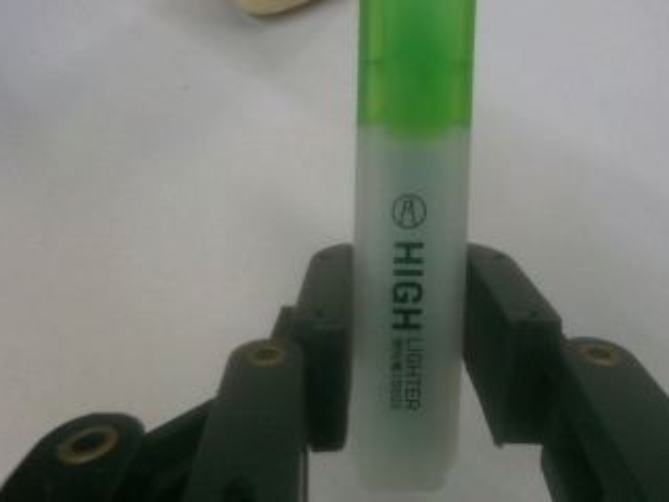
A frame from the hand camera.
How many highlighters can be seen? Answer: One
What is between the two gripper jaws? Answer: A highlighter with a green cap
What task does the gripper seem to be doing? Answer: Grasping a highlighter
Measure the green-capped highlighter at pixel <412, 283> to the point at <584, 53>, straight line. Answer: 217 mm
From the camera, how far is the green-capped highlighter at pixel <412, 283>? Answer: Its depth is about 86 mm.
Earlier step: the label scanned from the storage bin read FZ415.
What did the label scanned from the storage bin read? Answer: FZ415
